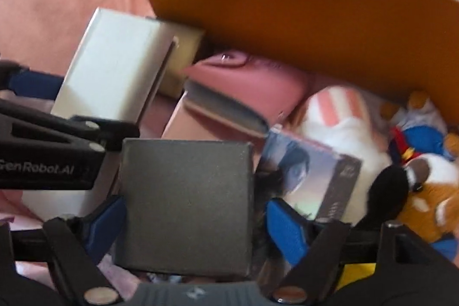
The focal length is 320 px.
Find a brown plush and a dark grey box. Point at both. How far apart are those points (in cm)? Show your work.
Brown plush: pixel (429, 194), depth ≈ 15.6 cm
Dark grey box: pixel (186, 198), depth ≈ 14.4 cm
Offset in the image plane ≈ 14.7 cm
Depth offset = 15.6 - 14.4 = 1.2 cm
Total distance = sqrt(offset in the image plane^2 + depth offset^2) = sqrt(14.7^2 + 1.2^2) = 14.7 cm
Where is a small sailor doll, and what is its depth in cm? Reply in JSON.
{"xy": [420, 134], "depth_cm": 19.1}
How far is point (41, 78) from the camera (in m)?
0.20
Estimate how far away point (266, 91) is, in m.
0.22
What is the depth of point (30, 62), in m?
0.24
